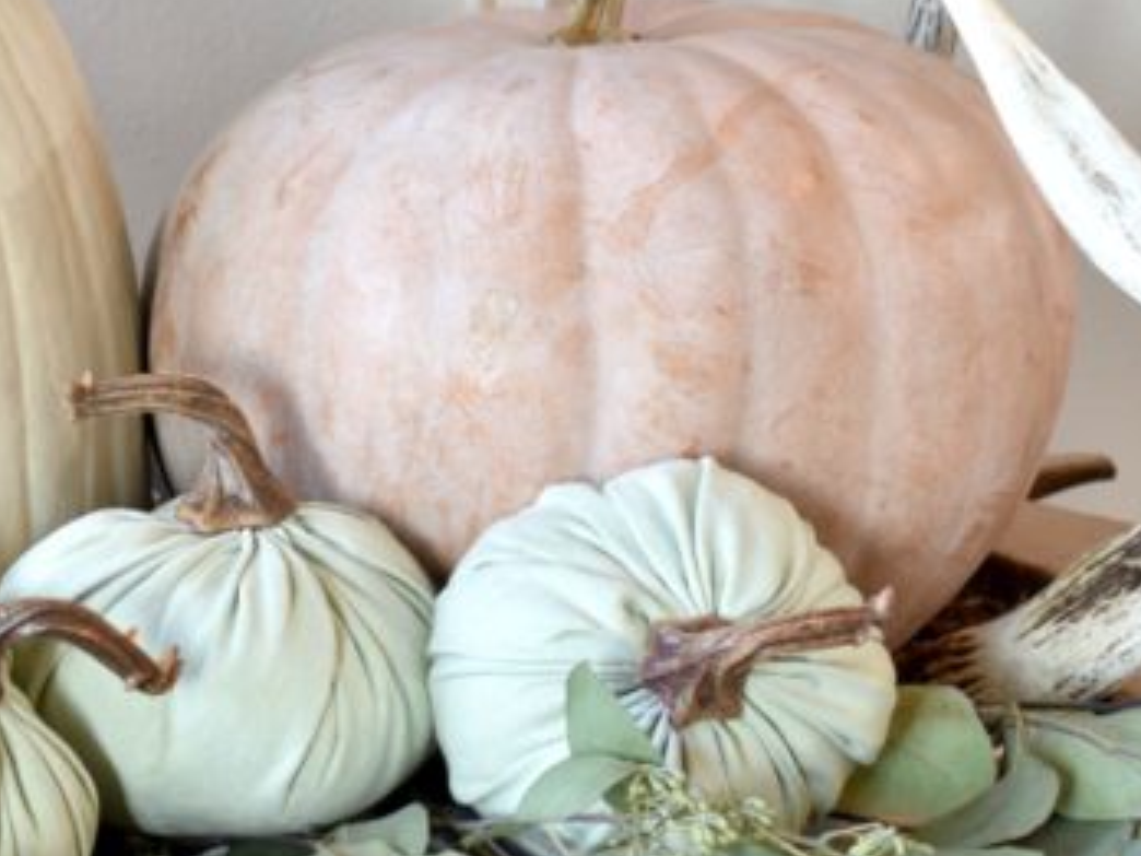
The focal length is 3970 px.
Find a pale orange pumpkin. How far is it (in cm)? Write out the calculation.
Pixel: (631, 273)
Opposite edges: (165, 234), (1070, 313)
Size in pixels = sqrt((1070 - 165)^2 + (313 - 234)^2) = 908 px
Physical size: about 22.0 cm
Distance = focal length * physical size / size in pixels = 3970 * 22.0 / 908 = 96.2 cm
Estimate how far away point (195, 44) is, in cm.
115.9
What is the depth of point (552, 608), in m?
0.893
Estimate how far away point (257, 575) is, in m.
0.898
